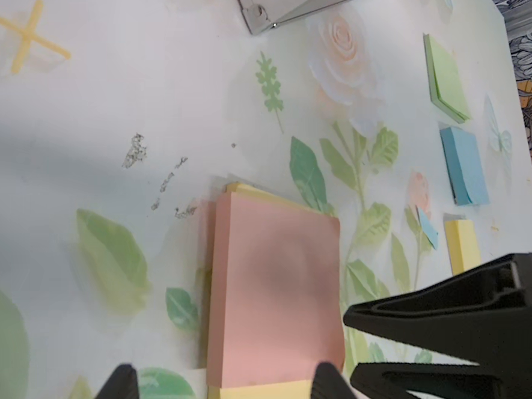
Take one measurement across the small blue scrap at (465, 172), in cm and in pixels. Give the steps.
True span ≈ 7.9 cm
Opposite edges: (456, 127), (472, 204)
Span in the image = √((472 - 456)² + (204 - 127)²) = 79 px
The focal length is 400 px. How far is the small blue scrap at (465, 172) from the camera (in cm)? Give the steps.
Depth = focal length · true span / span in the image = 400 · 7.9 / 79 = 40.0 cm
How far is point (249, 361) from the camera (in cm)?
17.1
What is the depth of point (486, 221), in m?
0.477
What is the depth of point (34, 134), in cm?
15.1
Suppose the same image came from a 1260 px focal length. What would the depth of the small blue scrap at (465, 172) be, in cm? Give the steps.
Depth = focal length · true span / span in the image = 1260 · 7.9 / 79 = 126.0 cm
